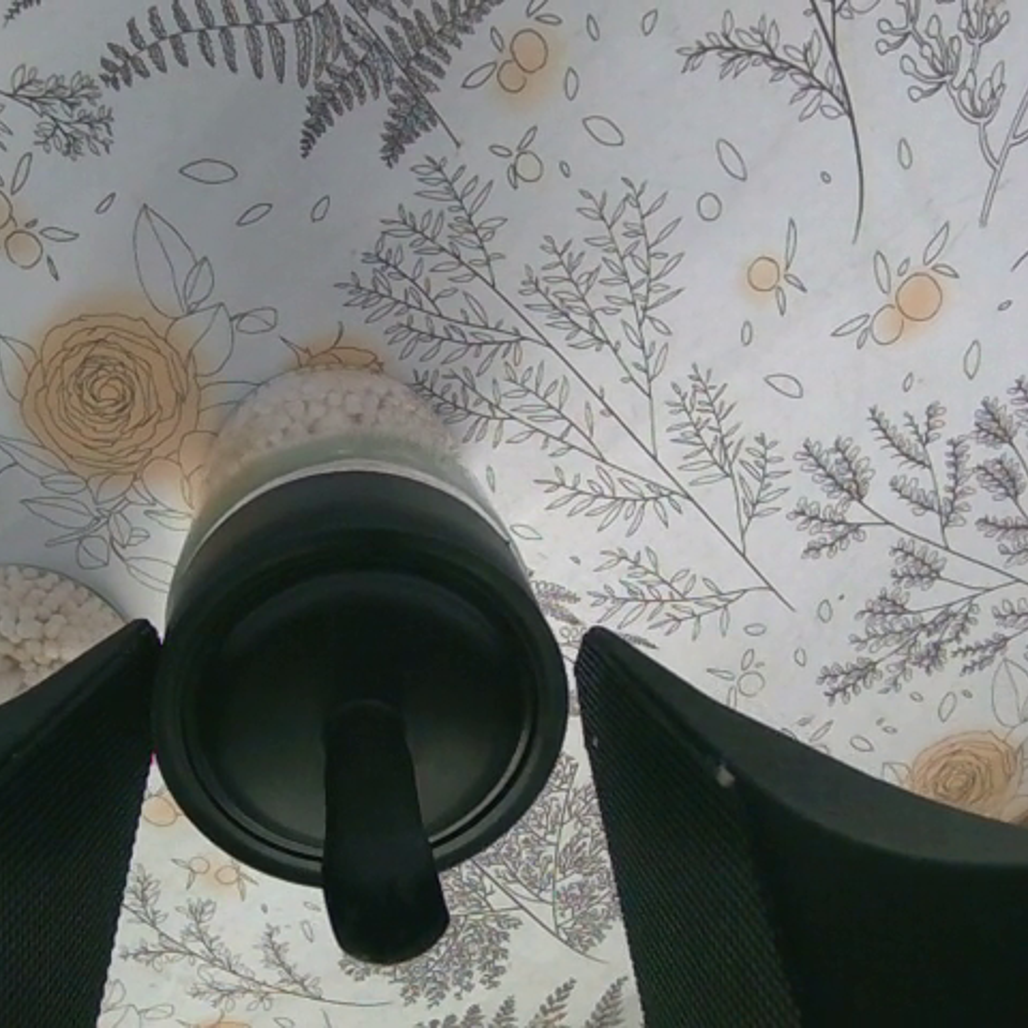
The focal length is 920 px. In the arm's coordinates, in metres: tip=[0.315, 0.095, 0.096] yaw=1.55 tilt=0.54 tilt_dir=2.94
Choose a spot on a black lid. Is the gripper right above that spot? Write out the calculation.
Black lid: at (352, 598)
Where the gripper would land: (372, 639)
Gap right in the image ≈ -0.005 m
Gap up in the image ≈ 0.016 m
Image right, in the arm's axes = (cos(yaw), sin(yaw)) = (cos(1.55), sin(1.55)) = (0.021, 1.000)
Image up, in the arm's axes = (-sin(yaw), cos(yaw)) = (-1.000, 0.021)
Move = gap right · image right + gap up · image up = -0.005 · (0.021, 1.000) + 0.016 · (-1.000, 0.021) = (-0.016, -0.005) m
Target = tip + move = (0.315, 0.095) + (-0.016, -0.005) = (0.299, 0.090) m
Length of the move = √((-0.016)² + (-0.005)²) = 0.017 m
Lined up (within 0.02 m)? 0.017 < 0.02, so yes
